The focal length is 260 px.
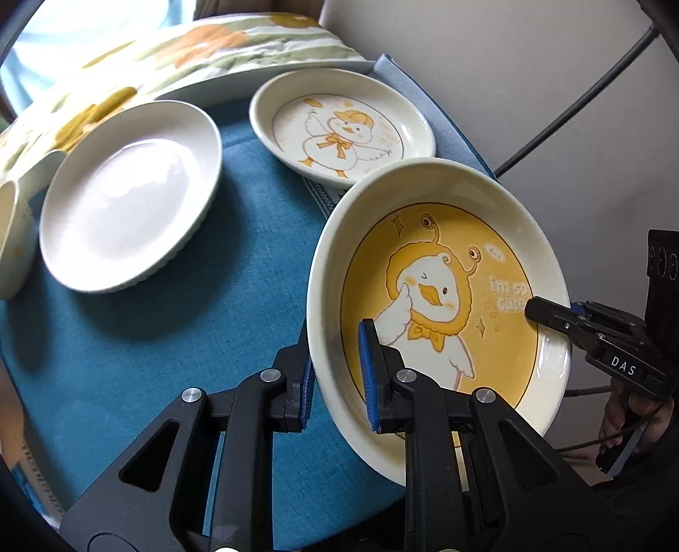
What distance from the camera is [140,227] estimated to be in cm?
16.6

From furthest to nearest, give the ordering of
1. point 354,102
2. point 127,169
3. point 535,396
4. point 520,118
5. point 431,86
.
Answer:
1. point 431,86
2. point 520,118
3. point 354,102
4. point 127,169
5. point 535,396

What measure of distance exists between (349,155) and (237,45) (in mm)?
699

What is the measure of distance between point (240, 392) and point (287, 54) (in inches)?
32.72

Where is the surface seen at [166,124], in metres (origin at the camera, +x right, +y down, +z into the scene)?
(-0.171, -0.134, 0.191)

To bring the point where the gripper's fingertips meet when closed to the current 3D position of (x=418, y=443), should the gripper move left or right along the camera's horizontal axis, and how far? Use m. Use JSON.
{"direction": "right", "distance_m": 0.020}

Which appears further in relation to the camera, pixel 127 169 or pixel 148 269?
pixel 127 169

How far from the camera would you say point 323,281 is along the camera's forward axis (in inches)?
4.15

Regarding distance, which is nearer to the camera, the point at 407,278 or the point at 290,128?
the point at 407,278

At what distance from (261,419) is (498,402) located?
0.072 m

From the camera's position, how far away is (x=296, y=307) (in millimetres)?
183

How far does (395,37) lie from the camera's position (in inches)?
23.71

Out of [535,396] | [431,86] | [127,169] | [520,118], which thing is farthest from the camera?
[431,86]

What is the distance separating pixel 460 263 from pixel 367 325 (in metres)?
0.088

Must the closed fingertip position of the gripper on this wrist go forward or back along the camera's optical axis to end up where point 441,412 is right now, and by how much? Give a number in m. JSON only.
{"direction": "back", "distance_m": 0.068}

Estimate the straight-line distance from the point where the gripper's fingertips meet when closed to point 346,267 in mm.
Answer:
31

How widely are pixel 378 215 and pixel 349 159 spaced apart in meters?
0.114

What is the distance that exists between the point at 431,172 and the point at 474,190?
0.042m

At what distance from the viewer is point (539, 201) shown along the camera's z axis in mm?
491

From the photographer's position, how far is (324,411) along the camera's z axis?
16.0 cm

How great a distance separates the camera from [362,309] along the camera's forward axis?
0.132 meters

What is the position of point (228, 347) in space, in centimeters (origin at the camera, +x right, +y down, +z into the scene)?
(-7.5, 6.0, 16.0)

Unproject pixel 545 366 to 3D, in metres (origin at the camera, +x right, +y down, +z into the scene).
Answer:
(0.156, 0.081, 0.139)

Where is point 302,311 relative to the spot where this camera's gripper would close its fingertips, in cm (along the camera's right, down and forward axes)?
(-2.6, 0.2, 5.3)

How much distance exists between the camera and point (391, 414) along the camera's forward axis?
0.068m

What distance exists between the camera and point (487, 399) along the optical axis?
6.5 cm

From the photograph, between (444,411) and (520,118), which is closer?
(444,411)
